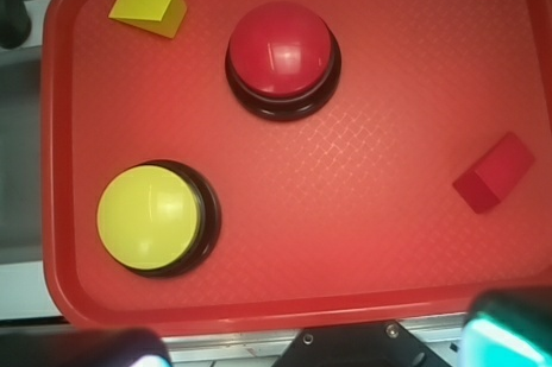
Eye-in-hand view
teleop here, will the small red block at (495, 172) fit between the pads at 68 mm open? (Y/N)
Y
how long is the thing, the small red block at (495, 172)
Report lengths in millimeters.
68 mm
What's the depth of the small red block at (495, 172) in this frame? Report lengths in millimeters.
312 mm
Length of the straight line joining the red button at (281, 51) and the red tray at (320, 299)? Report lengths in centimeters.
20 cm
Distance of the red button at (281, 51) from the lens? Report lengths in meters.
0.30 m
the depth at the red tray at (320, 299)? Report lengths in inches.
12 in
